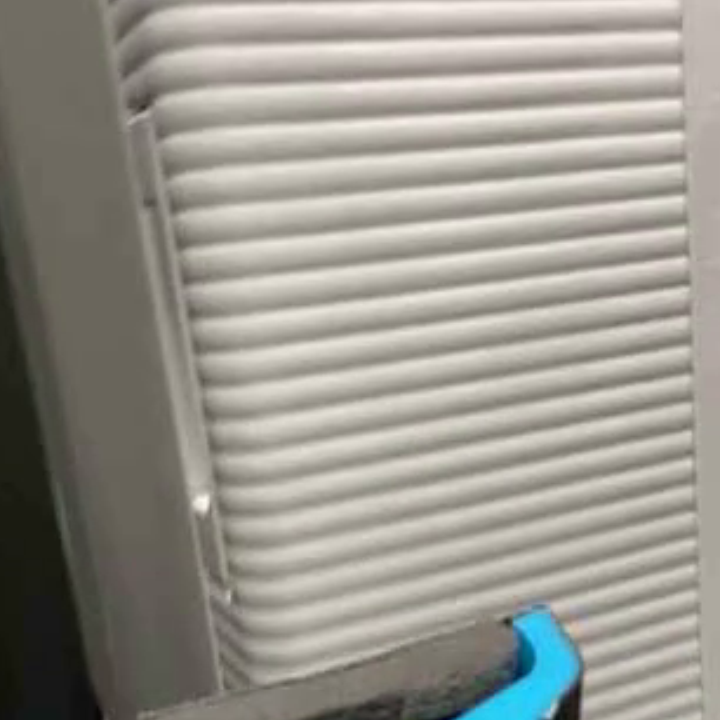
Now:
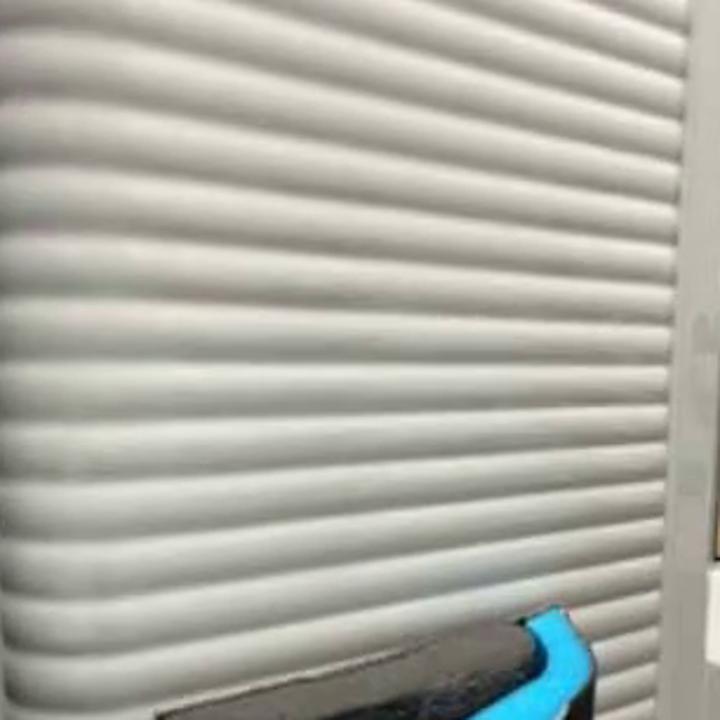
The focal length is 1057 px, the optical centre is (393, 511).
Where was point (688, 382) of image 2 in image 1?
[705, 118]
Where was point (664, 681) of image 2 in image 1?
[702, 363]
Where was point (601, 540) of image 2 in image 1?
[625, 248]
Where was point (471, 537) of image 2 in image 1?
[502, 249]
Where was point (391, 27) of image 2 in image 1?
out of view
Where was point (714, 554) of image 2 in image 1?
out of view
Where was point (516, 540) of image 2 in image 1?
[543, 250]
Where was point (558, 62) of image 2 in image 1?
out of view
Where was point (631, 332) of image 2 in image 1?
[641, 77]
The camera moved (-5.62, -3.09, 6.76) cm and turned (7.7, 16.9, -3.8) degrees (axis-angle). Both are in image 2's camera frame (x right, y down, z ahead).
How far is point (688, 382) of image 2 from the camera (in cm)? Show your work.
Same point in image 1: (705, 118)
Lens distortion: small
With the camera's turn undone = (705, 118) rotated by (-7.7, -16.9, 3.8) degrees = (398, 296)
Shift in x = 398 − 688 = -290 px
Pixels from centre = 398 − 393 = 5 px
Depth = (focal length × move right − pixels from centre × move ahead) ÷ shift = (1057 × (-5.62) − 5 × 6.76) ÷ (-290) = (-5940.34 − 33.8) ÷ (-290) = -5974.14 ÷ (-290) = 20.6 cm
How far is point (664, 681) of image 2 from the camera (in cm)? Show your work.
Same point in image 1: (702, 363)
Lens distortion: small
With the camera's turn undone = (702, 363) rotated by (-7.7, -16.9, 3.8) degrees = (384, 520)
Shift in x = 384 − 664 = -280 px
Pixels from centre = 384 − 393 = -9 px
Depth = (focal length × move right − pixels from centre × move ahead) ÷ shift = (1057 × (-5.62) − (-9) × 6.76) ÷ (-280) = (-5940.34 − (-60.84)) ÷ (-280) = -5879.5 ÷ (-280) = 21.0 cm
